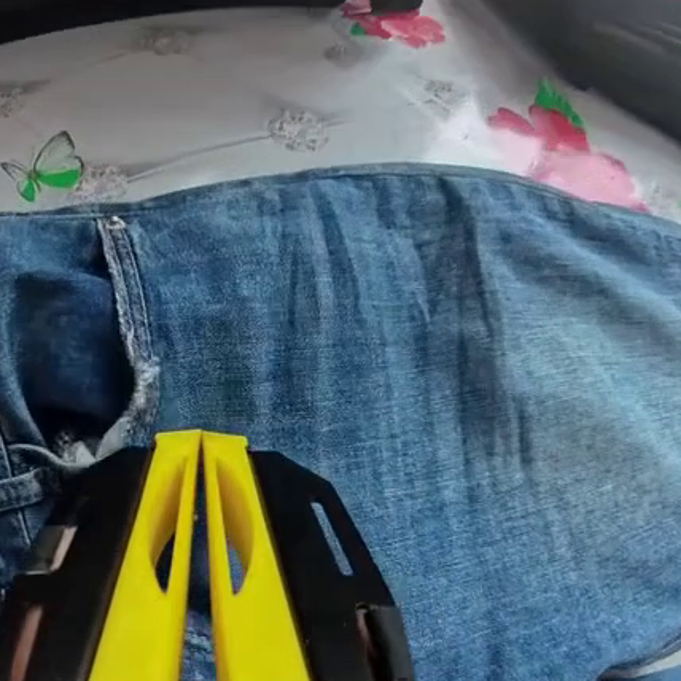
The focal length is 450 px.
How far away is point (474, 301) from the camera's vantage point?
230 mm

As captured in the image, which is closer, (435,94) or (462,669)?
(462,669)

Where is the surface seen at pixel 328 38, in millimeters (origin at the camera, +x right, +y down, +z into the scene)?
(5, -223, 303)

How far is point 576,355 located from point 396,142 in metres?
0.159

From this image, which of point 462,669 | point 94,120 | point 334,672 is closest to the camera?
point 334,672

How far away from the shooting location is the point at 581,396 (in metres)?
0.231

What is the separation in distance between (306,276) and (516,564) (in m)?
0.165

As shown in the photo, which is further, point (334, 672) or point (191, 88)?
point (191, 88)

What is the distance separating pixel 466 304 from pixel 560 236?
0.306 feet

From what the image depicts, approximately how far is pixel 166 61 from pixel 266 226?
163mm

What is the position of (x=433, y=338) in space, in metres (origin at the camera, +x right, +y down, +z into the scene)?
(0.045, -0.002, 0.221)

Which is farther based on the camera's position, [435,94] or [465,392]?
[435,94]

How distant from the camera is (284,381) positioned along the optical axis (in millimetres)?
194

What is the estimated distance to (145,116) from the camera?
0.793 feet

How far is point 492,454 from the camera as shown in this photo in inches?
8.20

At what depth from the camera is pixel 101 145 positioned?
22.8 cm

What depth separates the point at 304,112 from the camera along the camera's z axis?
26.7 cm

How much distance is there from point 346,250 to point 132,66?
0.199 meters

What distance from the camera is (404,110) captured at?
0.288 metres

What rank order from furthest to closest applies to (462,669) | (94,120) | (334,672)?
(94,120), (462,669), (334,672)

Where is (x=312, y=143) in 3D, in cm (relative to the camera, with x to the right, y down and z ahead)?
(-1.1, -11.6, 25.8)

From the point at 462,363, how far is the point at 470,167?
4.99 inches

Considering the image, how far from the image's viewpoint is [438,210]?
245 mm
